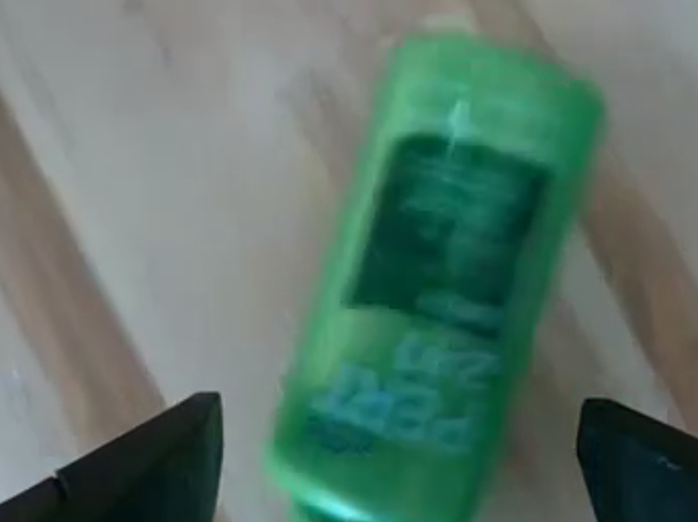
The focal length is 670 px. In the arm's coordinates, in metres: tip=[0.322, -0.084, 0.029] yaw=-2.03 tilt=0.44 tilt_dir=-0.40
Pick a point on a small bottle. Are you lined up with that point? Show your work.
Small bottle: pixel (432, 299)
Going straight down, the gripper lands at: (405, 438)
Error right in the picture ≈ 0.004 m
Error up in the picture ≈ 0.022 m
Picture right, in the arm's axes = (cos(yaw), sin(yaw)) = (cos(-2.03), sin(-2.03)) = (-0.443, -0.896)
Picture up, in the arm's axes = (-sin(yaw), cos(yaw)) = (0.896, -0.443)
Move = error right × picture right + error up × picture up = 0.004 × (-0.443, -0.896) + 0.022 × (0.896, -0.443) = (0.018, -0.013) m
Goal = tip + move = (0.322, -0.084) + (0.018, -0.013) = (0.340, -0.097) m
Distance to move = √(0.018² + (-0.013)²) = 0.022 m
Lined up (within 0.02 m)? 0.022 ≥ 0.02, so no
